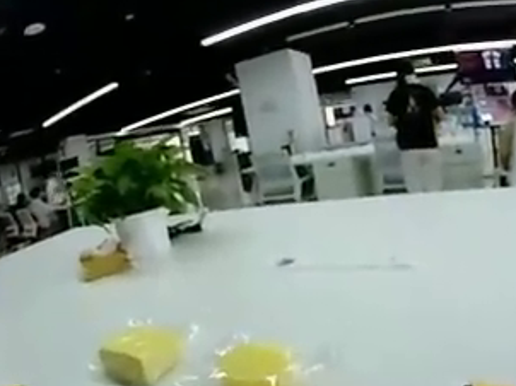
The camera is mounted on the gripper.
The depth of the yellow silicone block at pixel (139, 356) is 378 millimeters.
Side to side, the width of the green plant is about 185 millimeters.
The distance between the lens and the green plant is 897 millimeters.
